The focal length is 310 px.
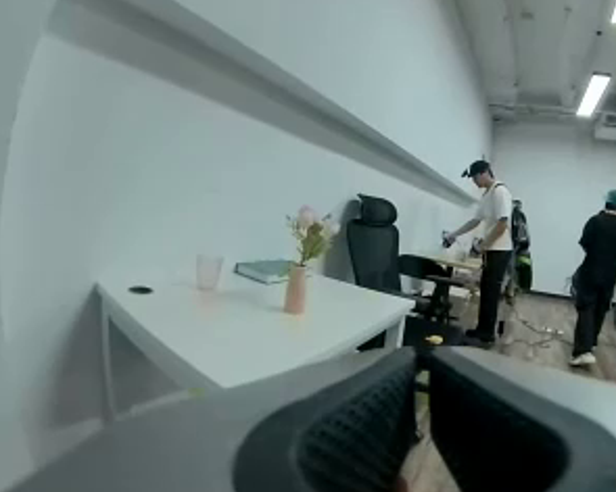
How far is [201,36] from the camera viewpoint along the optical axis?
0.84 metres

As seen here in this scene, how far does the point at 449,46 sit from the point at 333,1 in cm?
176.1

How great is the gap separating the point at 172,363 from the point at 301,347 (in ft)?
0.85

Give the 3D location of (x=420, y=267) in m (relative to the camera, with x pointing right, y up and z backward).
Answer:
(0.821, -0.182, -2.263)

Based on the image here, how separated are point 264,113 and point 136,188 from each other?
544 mm

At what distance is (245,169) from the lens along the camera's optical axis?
3.881ft

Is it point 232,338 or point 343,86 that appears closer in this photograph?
point 232,338

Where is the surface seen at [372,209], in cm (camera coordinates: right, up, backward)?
(35.3, 20.0, -173.5)

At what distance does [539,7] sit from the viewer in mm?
1872

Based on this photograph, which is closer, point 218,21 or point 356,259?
point 218,21

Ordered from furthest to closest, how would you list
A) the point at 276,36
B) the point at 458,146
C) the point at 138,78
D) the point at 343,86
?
the point at 458,146
the point at 343,86
the point at 276,36
the point at 138,78

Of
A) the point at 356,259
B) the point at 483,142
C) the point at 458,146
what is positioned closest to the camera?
the point at 356,259

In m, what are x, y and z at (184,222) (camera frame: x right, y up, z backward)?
(-0.396, 0.068, -1.046)

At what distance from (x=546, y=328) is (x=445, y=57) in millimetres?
3133

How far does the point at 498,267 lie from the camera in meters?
2.26

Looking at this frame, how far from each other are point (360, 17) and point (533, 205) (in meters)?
4.53

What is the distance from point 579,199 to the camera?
3.69 metres

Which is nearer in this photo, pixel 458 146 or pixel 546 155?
pixel 458 146

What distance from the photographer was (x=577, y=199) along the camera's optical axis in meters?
3.71

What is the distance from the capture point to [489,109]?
4.09 m

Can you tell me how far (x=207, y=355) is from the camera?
61.8 cm

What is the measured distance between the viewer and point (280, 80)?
110.6 cm

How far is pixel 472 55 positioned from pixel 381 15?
2357 millimetres
